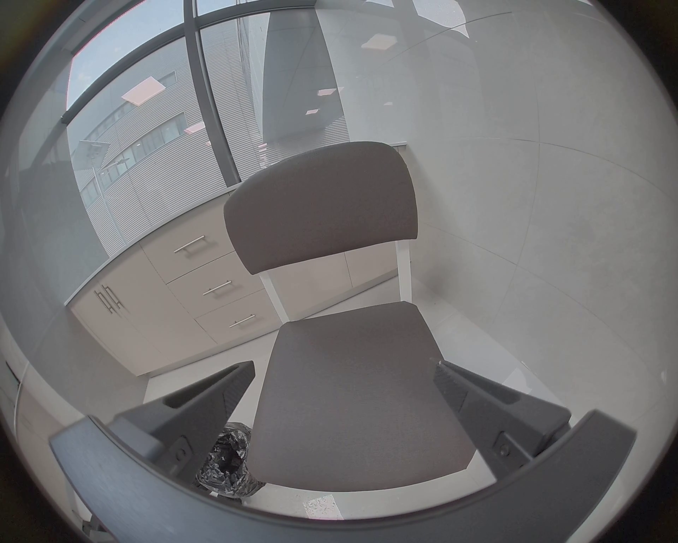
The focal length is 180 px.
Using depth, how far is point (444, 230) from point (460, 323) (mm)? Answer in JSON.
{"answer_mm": 463}
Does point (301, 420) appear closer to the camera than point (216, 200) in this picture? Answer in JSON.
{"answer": true}
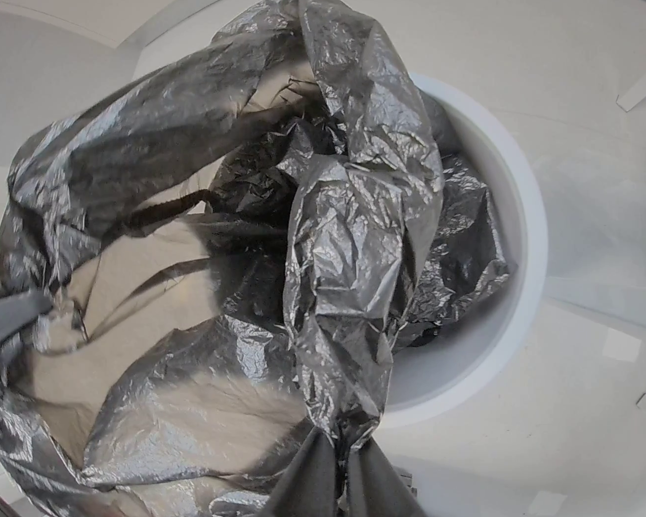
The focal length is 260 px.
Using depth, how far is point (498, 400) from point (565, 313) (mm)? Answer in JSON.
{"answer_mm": 167}
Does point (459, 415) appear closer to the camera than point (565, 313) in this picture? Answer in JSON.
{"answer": false}
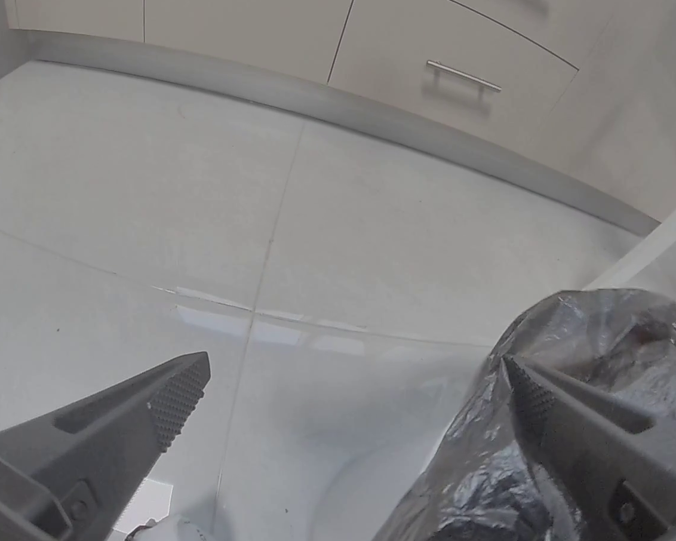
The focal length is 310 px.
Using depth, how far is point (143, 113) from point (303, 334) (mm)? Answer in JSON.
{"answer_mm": 515}
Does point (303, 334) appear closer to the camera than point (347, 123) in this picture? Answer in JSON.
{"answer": true}
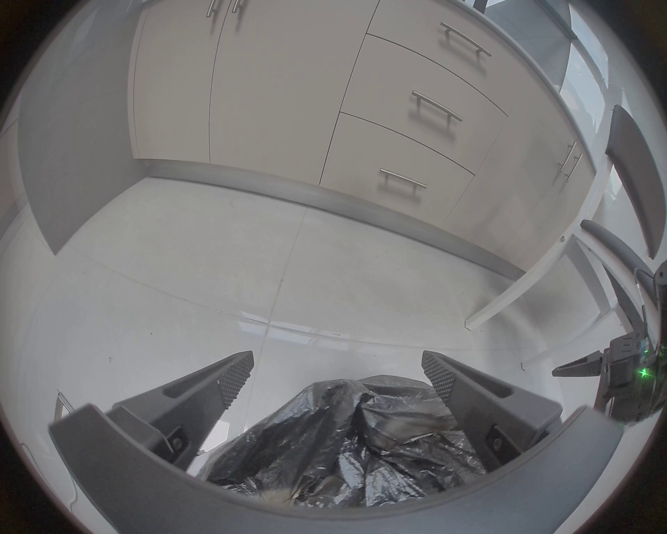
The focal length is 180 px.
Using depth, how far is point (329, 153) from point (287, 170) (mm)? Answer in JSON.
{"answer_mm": 136}
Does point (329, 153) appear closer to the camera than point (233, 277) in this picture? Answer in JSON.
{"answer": false}
